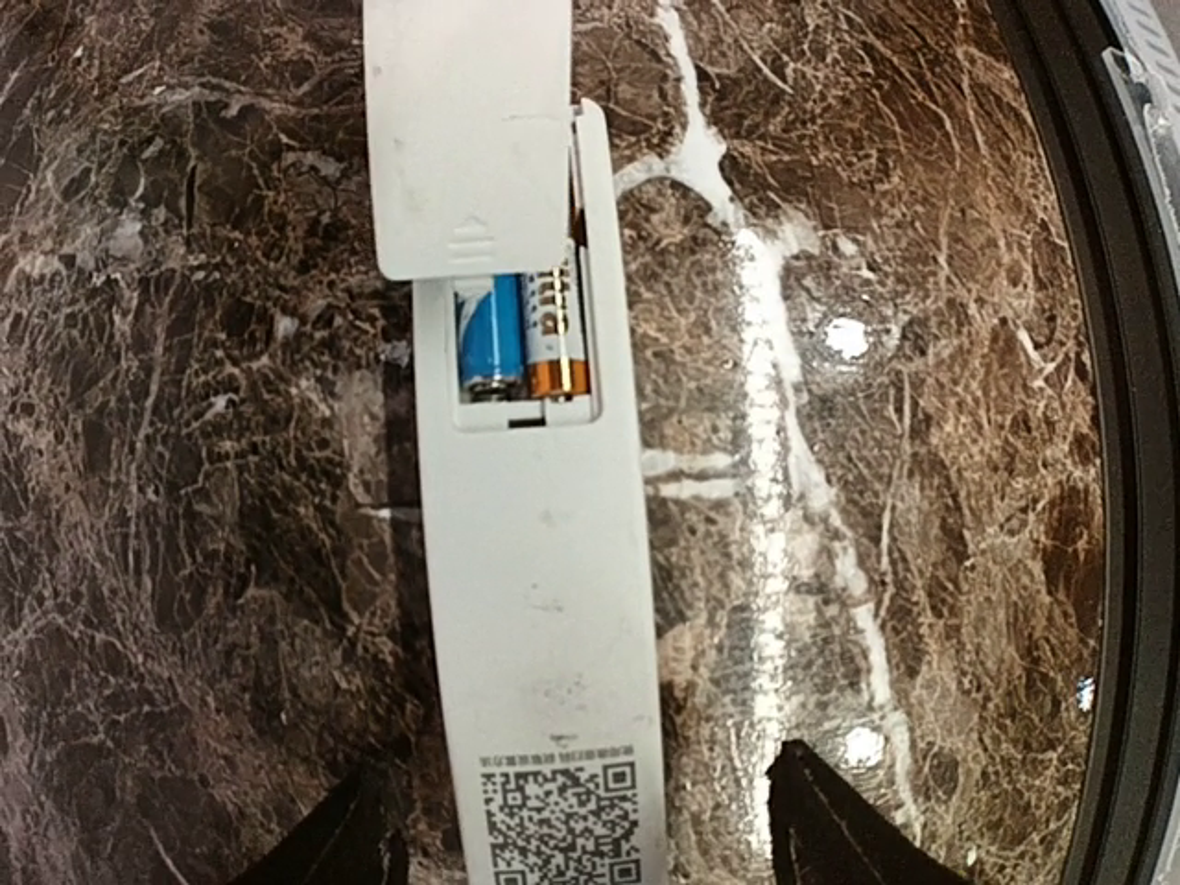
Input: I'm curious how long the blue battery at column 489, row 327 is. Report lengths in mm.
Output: Probably 18 mm.
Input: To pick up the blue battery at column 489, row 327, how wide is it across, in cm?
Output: About 1.0 cm, judging by the image.
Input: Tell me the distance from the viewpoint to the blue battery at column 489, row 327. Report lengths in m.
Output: Close to 0.099 m.
